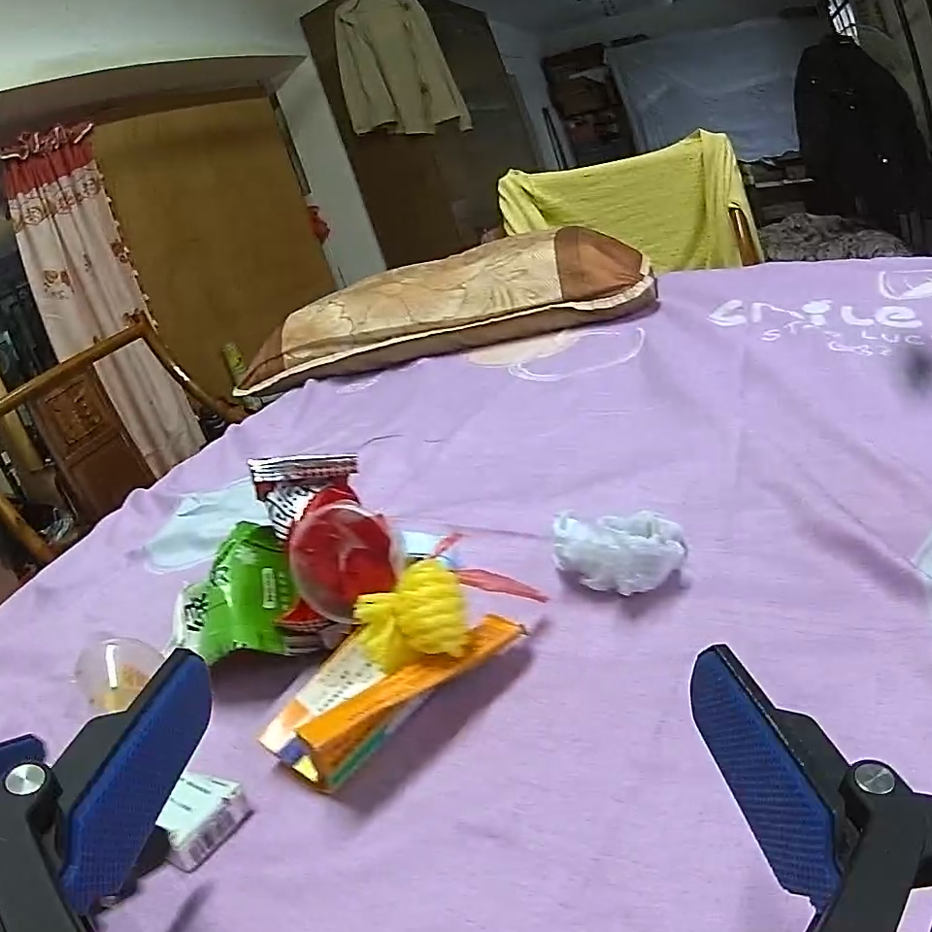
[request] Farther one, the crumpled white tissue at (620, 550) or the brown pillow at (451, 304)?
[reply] brown pillow
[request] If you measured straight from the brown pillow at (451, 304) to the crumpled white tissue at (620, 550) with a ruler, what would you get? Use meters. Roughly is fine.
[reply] 0.56
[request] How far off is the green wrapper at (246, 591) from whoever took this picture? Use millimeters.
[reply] 292
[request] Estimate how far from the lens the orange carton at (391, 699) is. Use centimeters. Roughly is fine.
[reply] 22
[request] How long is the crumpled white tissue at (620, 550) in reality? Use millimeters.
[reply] 64
